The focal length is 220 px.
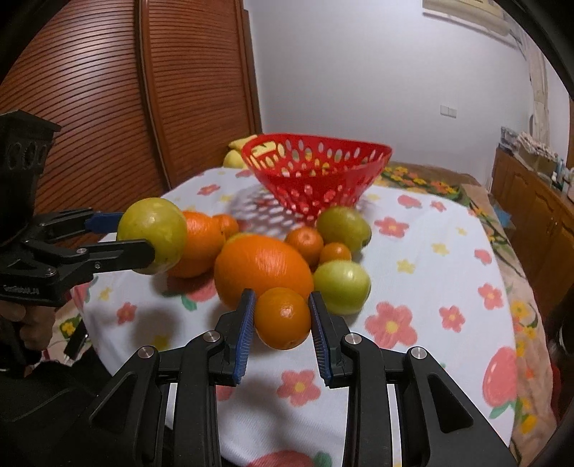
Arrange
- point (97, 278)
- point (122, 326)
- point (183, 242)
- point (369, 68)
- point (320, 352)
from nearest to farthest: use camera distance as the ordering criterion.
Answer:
point (320, 352), point (183, 242), point (122, 326), point (97, 278), point (369, 68)

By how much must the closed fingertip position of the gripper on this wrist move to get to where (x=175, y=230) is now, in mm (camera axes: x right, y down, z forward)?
(-74, -41, 13)

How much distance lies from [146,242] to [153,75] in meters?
0.919

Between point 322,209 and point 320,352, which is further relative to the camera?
point 322,209

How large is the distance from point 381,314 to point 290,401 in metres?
0.119

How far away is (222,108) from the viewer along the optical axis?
102.0 centimetres

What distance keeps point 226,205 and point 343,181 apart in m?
0.230

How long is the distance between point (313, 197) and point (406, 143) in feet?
6.542

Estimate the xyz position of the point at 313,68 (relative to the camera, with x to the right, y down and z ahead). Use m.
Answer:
(0.309, -1.610, 1.629)

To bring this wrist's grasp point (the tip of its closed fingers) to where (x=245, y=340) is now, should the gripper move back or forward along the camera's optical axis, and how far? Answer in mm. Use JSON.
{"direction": "back", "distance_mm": 49}

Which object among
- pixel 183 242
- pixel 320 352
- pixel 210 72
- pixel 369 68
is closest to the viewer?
pixel 320 352

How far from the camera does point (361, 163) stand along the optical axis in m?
0.376

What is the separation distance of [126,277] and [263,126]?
2384 millimetres

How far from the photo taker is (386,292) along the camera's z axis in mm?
212

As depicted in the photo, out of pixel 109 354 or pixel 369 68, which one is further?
pixel 369 68

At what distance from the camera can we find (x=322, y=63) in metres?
1.564

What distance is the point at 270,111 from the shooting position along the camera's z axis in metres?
2.106

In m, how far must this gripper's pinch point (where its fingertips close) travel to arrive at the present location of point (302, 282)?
0.038

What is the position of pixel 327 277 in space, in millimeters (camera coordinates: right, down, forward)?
(39, 34, 183)

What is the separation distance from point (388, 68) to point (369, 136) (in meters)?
0.717

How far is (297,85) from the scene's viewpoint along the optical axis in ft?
5.936

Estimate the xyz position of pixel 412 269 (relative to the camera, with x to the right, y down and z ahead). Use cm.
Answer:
(15.8, 3.8, 23.2)

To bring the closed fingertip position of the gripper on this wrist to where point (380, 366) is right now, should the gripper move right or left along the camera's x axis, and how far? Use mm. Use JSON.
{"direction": "right", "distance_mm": 30}

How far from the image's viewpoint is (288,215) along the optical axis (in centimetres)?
34.9

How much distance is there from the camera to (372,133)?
180.1cm

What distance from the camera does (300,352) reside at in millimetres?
173

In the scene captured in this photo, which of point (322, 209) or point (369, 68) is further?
point (369, 68)
